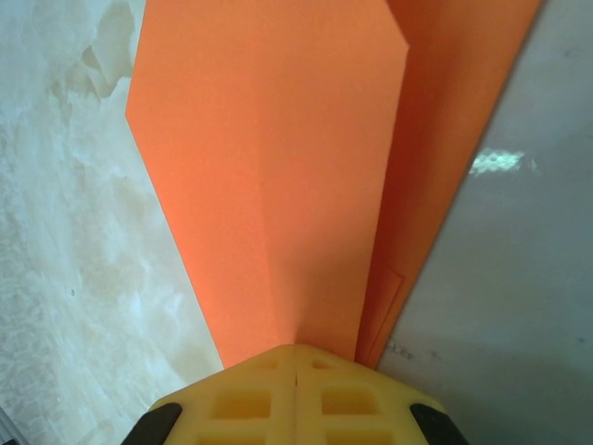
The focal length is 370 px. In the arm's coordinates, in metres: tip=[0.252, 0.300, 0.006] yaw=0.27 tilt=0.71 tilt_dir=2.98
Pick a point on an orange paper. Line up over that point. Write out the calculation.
Orange paper: at (262, 106)
Going straight down, the gripper lands at: (302, 362)
Error right in the image ~ -0.009 m
Error up in the image ~ 0.065 m
Image right, in the arm's axes = (cos(yaw), sin(yaw)) = (cos(0.27), sin(0.27)) = (0.964, 0.267)
Image up, in the arm's axes = (-sin(yaw), cos(yaw)) = (-0.267, 0.964)
Move = error right * image right + error up * image up = -0.009 * (0.964, 0.267) + 0.065 * (-0.267, 0.964) = (-0.026, 0.060) m
Goal = tip + move = (0.252, 0.300) + (-0.026, 0.060) = (0.226, 0.360) m
Length of the move = sqrt((-0.026)**2 + 0.060**2) = 0.065 m
Lined up to begin with (within 0.02 m)? 0.065 >= 0.02, so no
